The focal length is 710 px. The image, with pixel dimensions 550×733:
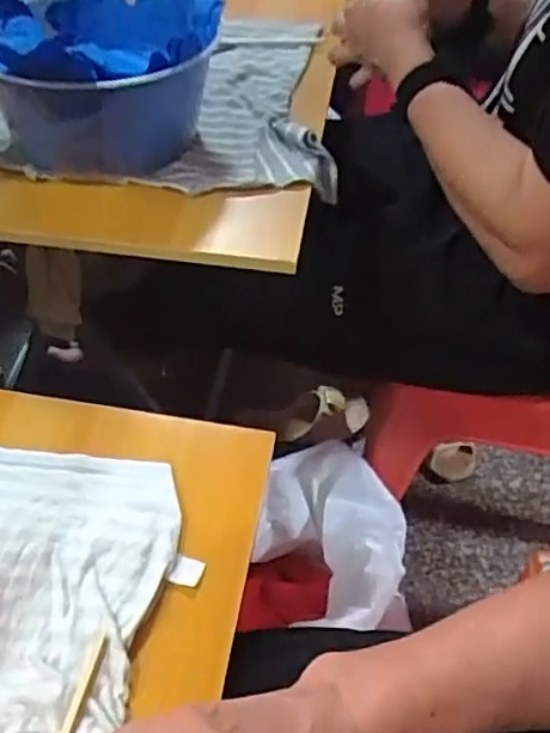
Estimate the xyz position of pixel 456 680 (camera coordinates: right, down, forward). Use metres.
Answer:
(0.086, 0.151, 0.335)

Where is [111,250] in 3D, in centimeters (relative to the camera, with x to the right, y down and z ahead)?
(-14.4, -10.0, 62.0)

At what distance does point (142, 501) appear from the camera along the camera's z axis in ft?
1.554

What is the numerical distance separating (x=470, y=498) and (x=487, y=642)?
774 mm

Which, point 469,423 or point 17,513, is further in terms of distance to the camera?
point 469,423

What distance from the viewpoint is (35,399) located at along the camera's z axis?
541 millimetres

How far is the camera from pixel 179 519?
0.466 meters

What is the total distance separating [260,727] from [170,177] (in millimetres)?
518

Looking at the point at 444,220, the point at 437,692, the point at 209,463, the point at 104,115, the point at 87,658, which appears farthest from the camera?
the point at 444,220

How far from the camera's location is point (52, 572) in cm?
43.3

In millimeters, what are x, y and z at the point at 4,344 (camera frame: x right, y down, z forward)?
(-464, -36, 1176)

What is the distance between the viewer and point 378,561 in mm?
821

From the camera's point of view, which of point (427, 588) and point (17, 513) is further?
point (427, 588)

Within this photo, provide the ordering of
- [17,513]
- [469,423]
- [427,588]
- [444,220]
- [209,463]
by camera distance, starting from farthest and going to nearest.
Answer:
1. [427,588]
2. [469,423]
3. [444,220]
4. [209,463]
5. [17,513]

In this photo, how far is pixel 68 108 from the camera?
623mm

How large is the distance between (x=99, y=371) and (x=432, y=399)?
609mm

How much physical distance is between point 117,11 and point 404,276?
0.402m

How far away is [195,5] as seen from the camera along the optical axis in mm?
727

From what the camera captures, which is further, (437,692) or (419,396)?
(419,396)

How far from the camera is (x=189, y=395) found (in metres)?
1.201

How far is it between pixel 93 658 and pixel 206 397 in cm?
82.4

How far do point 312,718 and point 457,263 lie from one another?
1.874ft

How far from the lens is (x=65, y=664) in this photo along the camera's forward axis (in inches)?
15.20
